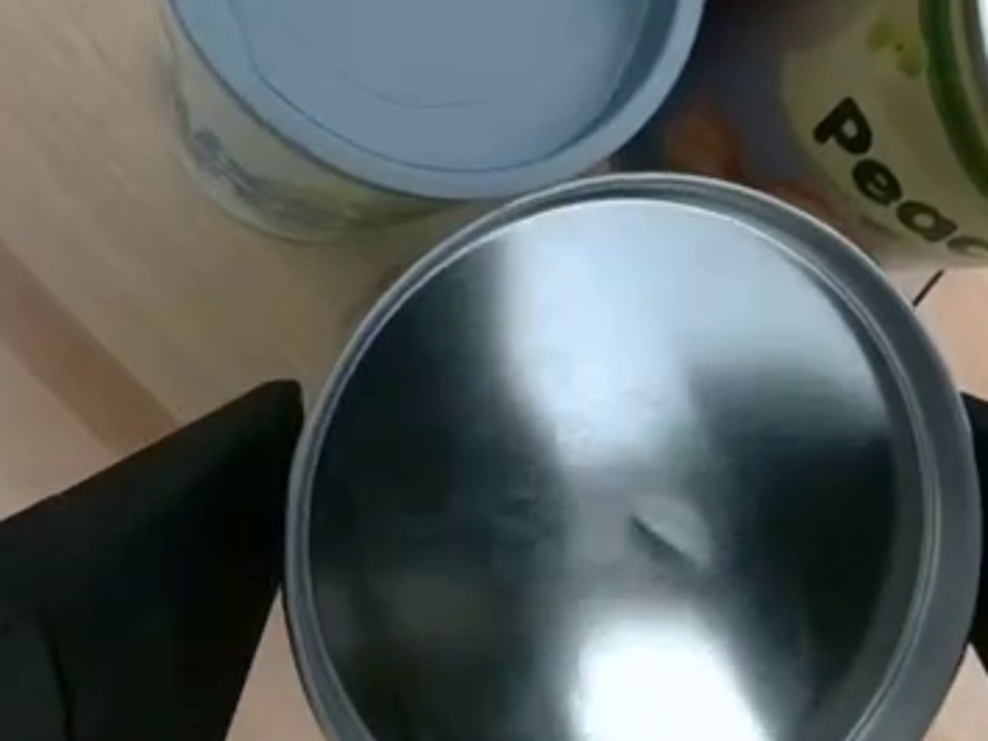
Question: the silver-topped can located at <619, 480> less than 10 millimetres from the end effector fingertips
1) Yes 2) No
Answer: 2

